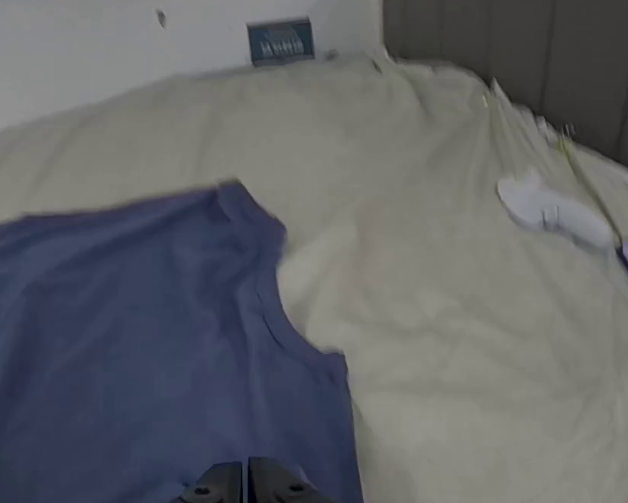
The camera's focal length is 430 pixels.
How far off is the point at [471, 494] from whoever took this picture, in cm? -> 22.1 cm or so.
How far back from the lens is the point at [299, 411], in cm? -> Its depth is about 26.7 cm.
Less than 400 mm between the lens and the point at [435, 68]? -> No.
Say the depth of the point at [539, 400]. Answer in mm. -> Roughly 267 mm from the viewpoint.
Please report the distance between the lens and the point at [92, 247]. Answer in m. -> I'd say 0.386 m.
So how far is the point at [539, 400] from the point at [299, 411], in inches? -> They're about 6.6 in apart.
